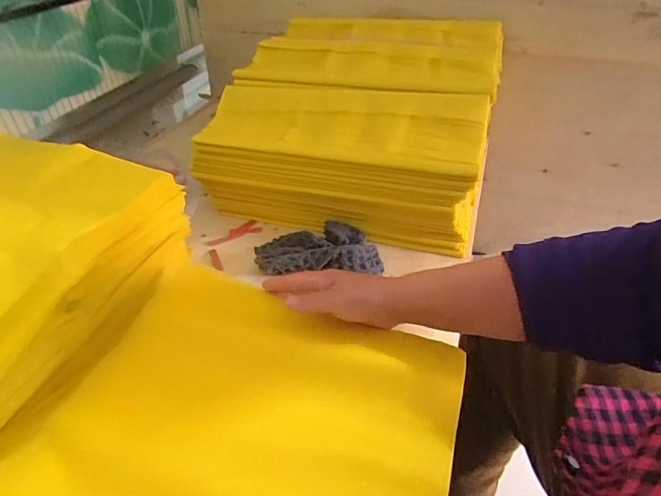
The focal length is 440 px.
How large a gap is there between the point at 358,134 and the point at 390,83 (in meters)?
0.11

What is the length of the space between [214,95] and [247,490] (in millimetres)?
982

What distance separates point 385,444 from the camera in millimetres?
361

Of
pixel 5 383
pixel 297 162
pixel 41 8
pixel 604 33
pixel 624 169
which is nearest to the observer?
pixel 5 383

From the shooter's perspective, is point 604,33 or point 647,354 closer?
point 647,354

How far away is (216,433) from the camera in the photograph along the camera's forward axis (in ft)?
1.20

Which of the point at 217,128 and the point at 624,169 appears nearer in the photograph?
the point at 217,128

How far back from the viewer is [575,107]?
83.9 cm

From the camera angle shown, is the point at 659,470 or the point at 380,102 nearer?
the point at 659,470

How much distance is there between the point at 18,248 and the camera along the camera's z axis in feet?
1.27

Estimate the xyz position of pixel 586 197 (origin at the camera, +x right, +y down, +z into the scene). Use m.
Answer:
(0.533, -0.104, 0.928)

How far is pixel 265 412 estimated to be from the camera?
380 millimetres

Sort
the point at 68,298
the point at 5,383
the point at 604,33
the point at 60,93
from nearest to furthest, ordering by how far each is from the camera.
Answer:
the point at 5,383 < the point at 68,298 < the point at 60,93 < the point at 604,33

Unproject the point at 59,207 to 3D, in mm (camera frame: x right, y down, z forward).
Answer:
(-274, -41, 436)

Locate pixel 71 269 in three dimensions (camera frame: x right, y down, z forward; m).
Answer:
(-0.236, 0.020, 0.393)

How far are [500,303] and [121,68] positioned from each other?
0.75 m

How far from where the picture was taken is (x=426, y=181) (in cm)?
52.2

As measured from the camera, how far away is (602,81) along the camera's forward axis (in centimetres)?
80.7

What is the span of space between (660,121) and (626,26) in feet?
0.60

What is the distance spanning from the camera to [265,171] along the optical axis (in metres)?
0.58

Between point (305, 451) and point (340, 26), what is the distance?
0.70 metres

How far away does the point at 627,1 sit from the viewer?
2.426 feet

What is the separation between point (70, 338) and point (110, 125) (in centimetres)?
59.1
